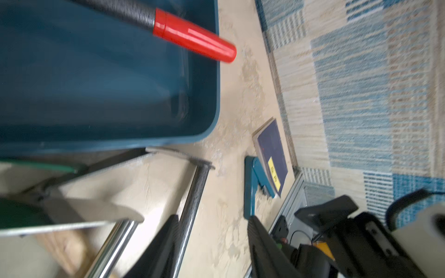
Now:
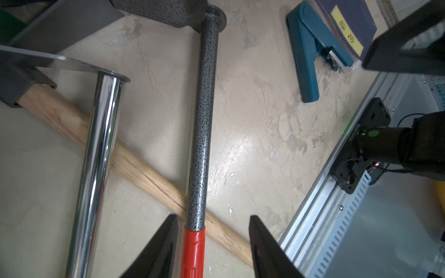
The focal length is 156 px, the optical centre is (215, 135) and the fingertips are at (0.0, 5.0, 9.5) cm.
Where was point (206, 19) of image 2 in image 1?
[203, 167]
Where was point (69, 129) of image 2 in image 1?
[69, 257]
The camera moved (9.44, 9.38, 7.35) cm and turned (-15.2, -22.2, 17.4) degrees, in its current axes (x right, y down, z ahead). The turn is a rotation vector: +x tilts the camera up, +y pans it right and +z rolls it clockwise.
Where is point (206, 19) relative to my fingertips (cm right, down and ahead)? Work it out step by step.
Match in image 1: (203, 167)
Lens distortion: small, but non-square pixels can throw off triangulation
Estimated depth ~ 18.4 cm
Right of the camera ~ -1.0 cm
Down from the camera ~ -12.8 cm
From the fingertips = (right, down, depth) - fingertips = (-1.0, -12.8, 18.4) - (0.0, 5.0, 9.5) = (-1.0, -17.8, 8.9) cm
If I closed now, would that point be between the fingertips? no
